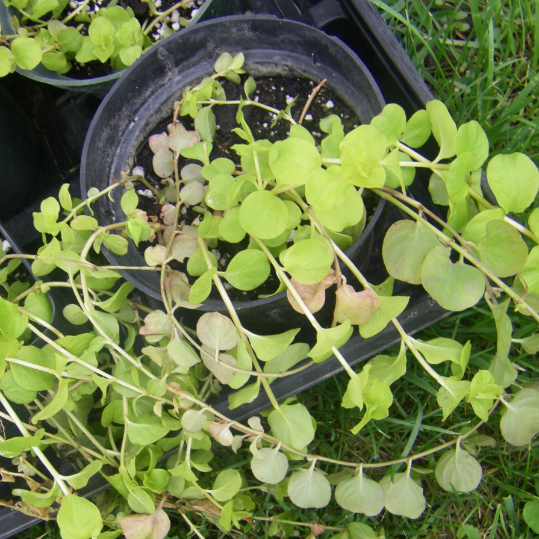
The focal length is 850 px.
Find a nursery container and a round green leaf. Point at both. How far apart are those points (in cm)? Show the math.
Nursery container: at (187, 70), depth ≈ 46.8 cm
Round green leaf: at (451, 281), depth ≈ 37.8 cm
Difference across the image ≈ 17.2 cm
Depth difference = 46.8 - 37.8 = 9.0 cm
Straight-line distance = √(difference across the image² + depth difference²) = √(17.2² + 9.0²) = 19.4 cm
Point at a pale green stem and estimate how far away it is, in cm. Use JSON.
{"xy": [29, 435], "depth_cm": 40.5}
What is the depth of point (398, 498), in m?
0.449
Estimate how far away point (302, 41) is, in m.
0.455
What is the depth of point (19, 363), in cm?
41.1
